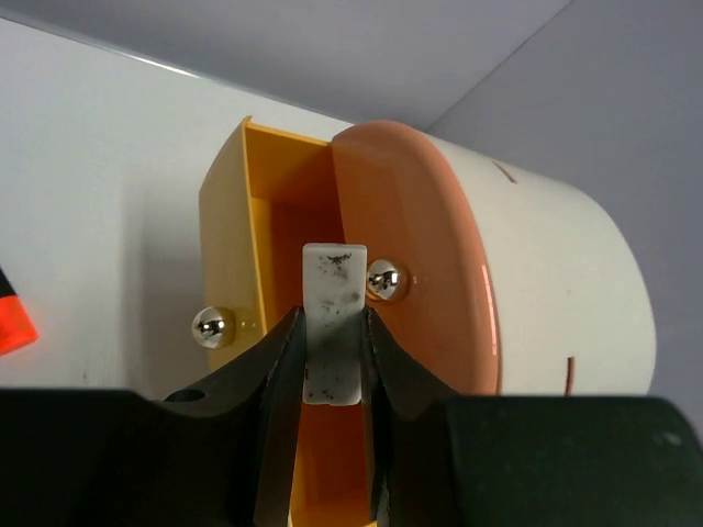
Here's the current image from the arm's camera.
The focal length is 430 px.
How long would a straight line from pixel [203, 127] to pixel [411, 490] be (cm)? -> 44.3 cm
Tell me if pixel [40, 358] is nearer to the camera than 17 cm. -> no
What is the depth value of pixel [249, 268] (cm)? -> 21.5 cm
